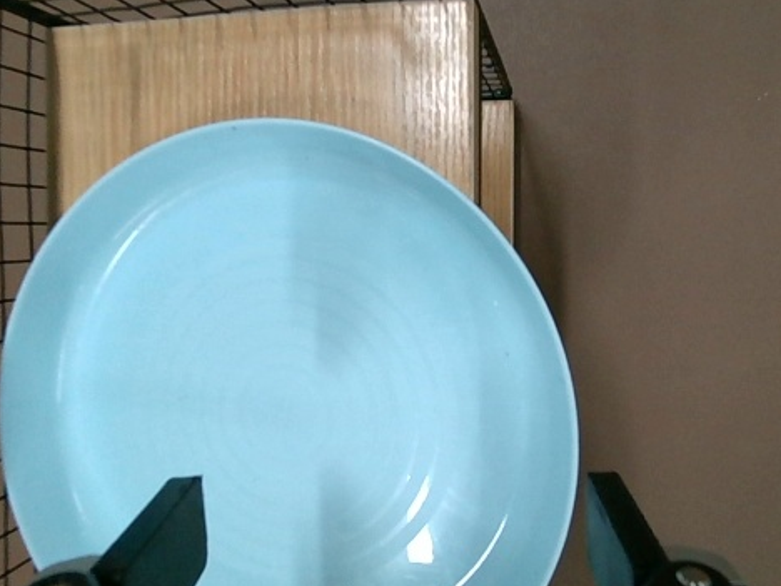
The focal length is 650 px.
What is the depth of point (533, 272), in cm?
34.5
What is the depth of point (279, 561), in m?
0.19
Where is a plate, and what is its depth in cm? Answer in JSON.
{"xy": [272, 313], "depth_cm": 18.7}
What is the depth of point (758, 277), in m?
0.33
